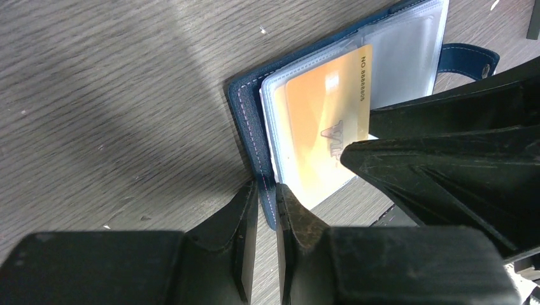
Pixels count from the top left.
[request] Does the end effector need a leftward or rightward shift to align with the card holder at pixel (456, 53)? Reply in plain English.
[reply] With the gripper as reference, the card holder at pixel (456, 53) sits to the right.
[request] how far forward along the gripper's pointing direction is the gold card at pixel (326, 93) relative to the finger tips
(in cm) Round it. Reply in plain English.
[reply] To be level with the gold card, the gripper must still advance 3 centimeters.
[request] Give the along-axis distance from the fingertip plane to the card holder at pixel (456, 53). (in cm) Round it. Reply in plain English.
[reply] Looking down the gripper's axis, the fingertips are behind the card holder at pixel (456, 53) by 9 centimeters.
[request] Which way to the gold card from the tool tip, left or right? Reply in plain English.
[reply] The gold card is positioned to the gripper's right.
